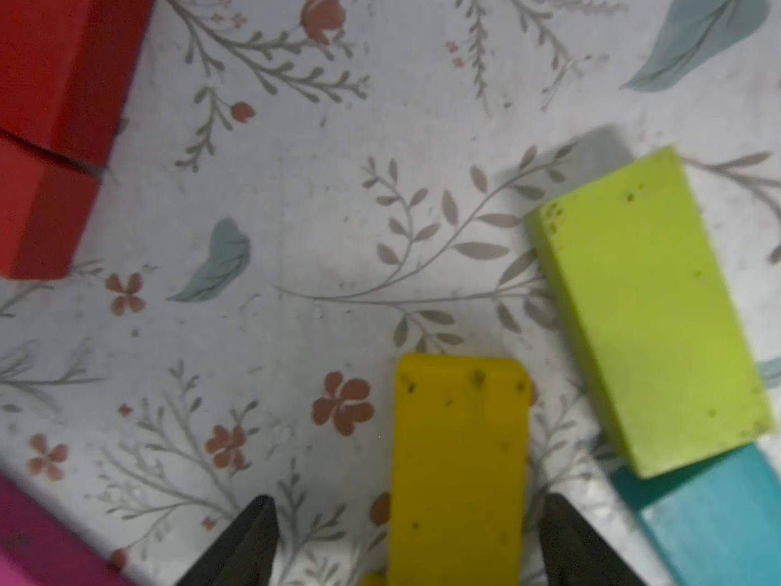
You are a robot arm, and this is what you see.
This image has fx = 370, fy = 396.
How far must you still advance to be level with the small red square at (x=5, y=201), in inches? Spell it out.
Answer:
One inch
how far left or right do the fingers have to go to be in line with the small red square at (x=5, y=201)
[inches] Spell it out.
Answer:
Four inches to the left
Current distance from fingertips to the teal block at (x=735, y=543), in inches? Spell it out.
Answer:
Three inches
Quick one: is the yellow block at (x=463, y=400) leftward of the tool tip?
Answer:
Nope
